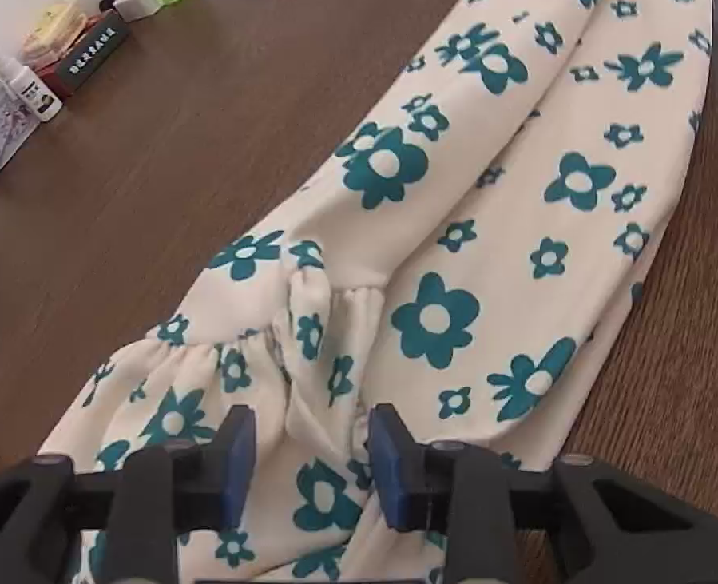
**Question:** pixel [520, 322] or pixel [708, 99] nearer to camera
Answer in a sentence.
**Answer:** Out of pixel [520, 322] and pixel [708, 99], closest to the camera is pixel [520, 322].

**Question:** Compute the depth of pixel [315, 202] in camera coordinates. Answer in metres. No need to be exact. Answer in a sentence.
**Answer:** The picture puts pixel [315, 202] at a depth of 0.19 m.

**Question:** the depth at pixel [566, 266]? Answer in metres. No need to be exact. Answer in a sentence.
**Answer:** From the lens, pixel [566, 266] is about 0.19 m away.

